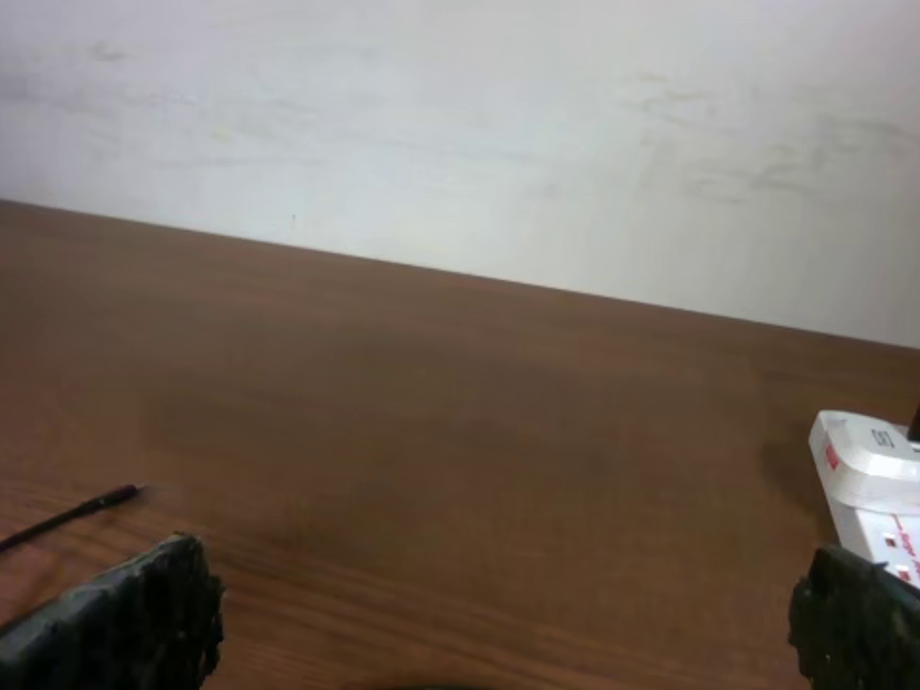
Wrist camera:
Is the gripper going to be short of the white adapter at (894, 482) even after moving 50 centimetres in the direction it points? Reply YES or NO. NO
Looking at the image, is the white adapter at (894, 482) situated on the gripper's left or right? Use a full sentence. To line up with the white adapter at (894, 482), the gripper must shift right.
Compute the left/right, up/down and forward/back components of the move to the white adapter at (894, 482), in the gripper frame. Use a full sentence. Using the gripper's own axes, the move from the fingertips to the white adapter at (894, 482) is 20.0 centimetres to the right, 13.1 centimetres down and 19.6 centimetres forward.
